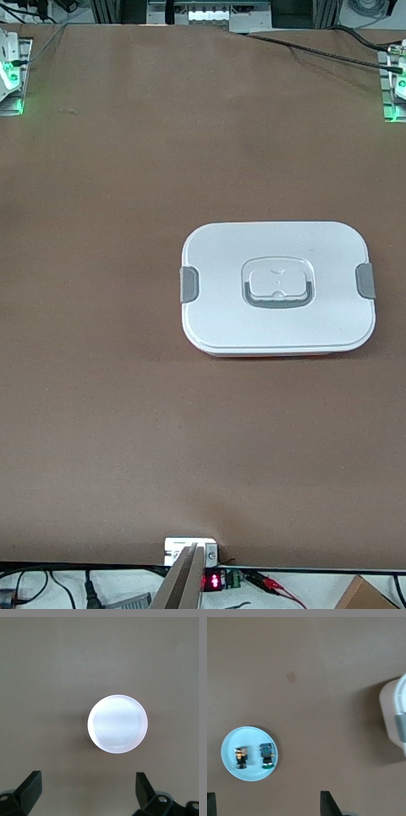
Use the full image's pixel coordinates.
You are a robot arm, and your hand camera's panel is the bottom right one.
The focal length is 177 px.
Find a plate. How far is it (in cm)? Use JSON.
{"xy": [231, 762], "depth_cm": 59.9}
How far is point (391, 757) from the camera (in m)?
0.549
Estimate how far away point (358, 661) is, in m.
0.508
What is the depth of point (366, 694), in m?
0.522
